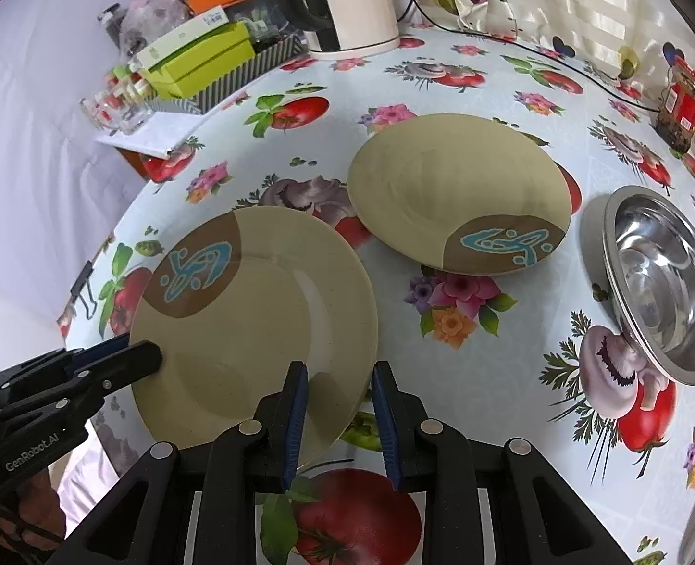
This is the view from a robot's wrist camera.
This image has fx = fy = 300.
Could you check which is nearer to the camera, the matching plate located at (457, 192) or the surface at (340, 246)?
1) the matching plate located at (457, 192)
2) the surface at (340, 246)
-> 2)
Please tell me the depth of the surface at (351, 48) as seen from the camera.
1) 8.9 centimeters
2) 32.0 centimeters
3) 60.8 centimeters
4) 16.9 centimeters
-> 2)
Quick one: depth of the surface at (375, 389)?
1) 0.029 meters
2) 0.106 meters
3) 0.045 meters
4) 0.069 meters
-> 2)
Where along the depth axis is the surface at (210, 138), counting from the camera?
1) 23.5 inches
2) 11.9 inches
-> 2)
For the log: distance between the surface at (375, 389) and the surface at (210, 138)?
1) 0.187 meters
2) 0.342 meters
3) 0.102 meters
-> 2)
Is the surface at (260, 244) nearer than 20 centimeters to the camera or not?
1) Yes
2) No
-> 1)
